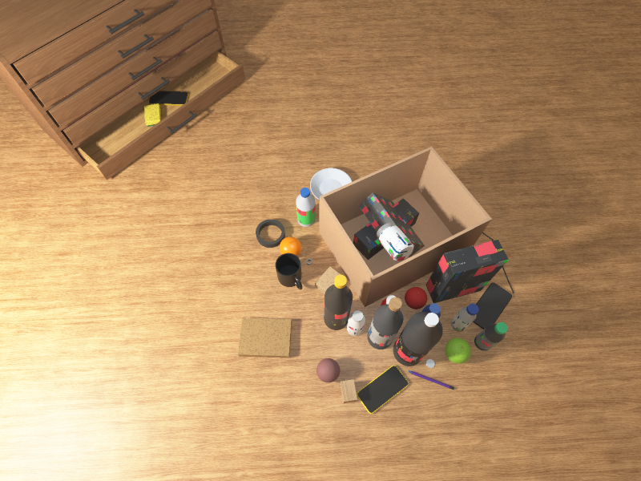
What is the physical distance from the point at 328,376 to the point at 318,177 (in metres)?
0.703

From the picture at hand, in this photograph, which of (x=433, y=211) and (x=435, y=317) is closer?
(x=435, y=317)

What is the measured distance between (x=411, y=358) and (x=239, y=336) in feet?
1.629

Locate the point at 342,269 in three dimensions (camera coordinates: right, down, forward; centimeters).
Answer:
(7.1, 9.4, 140.2)

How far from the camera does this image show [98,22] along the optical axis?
1.311 m

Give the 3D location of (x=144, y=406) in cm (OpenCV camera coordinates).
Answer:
(-49.1, 46.2, 121.2)

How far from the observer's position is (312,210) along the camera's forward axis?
4.621ft

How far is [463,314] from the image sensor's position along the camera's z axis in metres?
1.224

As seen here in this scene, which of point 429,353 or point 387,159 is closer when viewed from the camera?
point 429,353

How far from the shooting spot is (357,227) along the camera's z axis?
147.9 cm

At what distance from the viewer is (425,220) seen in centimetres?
149.4

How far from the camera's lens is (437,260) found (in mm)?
1316

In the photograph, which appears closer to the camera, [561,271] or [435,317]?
[435,317]

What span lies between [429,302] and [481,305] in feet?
0.513

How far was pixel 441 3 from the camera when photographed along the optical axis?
2051mm

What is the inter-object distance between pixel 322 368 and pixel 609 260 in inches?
39.83

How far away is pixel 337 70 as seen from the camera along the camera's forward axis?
6.033 feet
